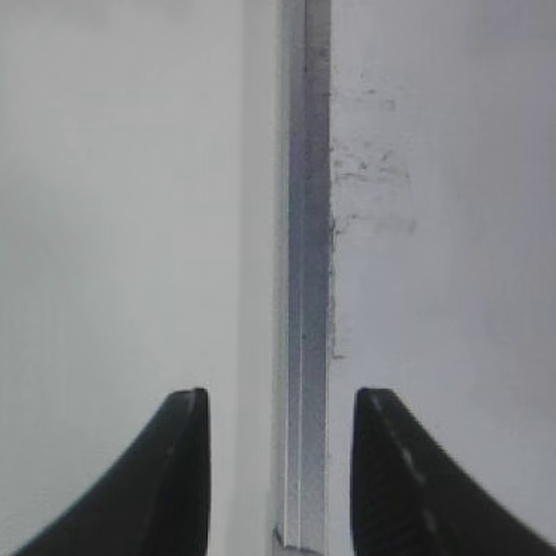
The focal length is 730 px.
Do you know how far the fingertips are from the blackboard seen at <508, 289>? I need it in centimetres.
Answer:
19.8
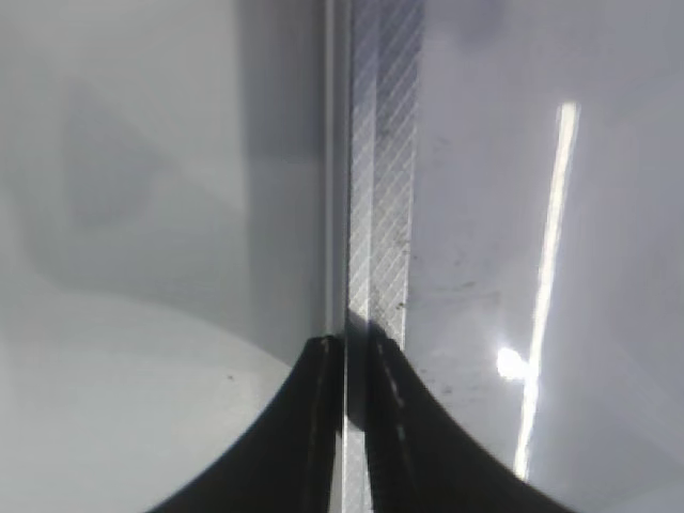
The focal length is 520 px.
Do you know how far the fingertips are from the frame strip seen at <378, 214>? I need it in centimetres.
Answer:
4.2
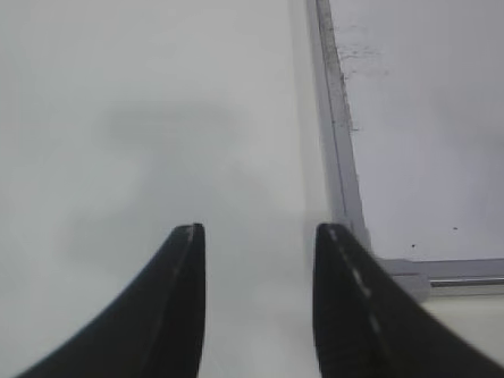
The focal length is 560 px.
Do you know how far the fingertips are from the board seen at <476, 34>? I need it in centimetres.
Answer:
36.6
